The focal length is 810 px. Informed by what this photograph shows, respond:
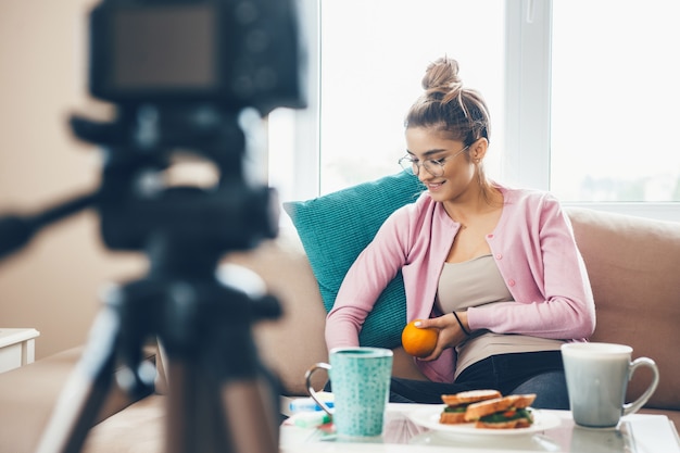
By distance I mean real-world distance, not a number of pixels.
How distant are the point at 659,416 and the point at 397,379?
0.58 meters

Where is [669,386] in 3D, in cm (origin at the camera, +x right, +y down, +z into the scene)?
(83, 40, 204)

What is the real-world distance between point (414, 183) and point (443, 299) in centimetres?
40

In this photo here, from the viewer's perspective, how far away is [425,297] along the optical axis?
2045 millimetres

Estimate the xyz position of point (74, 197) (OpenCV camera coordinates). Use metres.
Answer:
(-0.12, -0.01, 0.38)

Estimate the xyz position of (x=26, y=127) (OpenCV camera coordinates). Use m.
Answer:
(-1.05, -0.33, 2.72)

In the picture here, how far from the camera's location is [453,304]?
6.61 feet

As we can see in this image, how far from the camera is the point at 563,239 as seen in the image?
195 centimetres

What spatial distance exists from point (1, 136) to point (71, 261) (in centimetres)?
49

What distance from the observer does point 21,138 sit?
272cm

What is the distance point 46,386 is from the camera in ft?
5.89

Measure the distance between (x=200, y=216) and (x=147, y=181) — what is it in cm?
4

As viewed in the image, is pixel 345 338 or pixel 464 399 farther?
pixel 345 338

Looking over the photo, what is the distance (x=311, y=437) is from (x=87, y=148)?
84 centimetres

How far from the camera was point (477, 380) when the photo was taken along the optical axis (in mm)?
1875

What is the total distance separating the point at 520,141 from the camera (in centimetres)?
269

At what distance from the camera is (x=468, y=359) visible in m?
1.94

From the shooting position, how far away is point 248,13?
36 cm

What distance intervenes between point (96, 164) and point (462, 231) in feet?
5.66

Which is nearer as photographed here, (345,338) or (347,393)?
(347,393)

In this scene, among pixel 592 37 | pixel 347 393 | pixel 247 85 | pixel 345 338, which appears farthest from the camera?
pixel 592 37

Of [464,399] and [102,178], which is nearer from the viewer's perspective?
[102,178]

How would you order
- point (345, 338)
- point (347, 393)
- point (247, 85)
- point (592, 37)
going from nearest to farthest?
point (247, 85)
point (347, 393)
point (345, 338)
point (592, 37)
